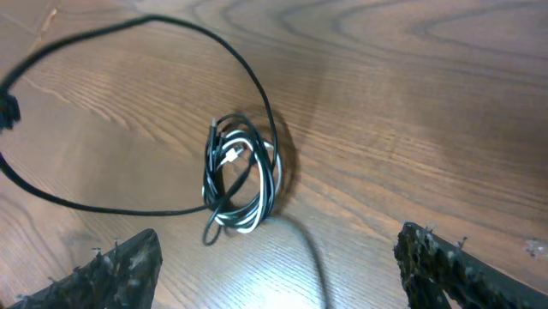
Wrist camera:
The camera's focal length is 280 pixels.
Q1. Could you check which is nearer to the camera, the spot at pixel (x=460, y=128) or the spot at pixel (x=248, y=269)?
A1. the spot at pixel (x=460, y=128)

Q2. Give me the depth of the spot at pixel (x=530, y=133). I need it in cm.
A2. ~25.8 cm

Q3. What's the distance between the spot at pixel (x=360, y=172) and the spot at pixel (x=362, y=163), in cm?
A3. ~1.0 cm

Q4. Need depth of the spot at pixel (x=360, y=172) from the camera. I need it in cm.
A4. ~31.1 cm

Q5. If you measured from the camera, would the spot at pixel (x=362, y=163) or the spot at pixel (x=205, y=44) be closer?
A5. the spot at pixel (x=362, y=163)

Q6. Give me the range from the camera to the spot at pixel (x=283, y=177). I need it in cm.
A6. ~34.6 cm

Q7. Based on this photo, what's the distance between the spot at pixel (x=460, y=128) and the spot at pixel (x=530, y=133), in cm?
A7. ~5.5 cm

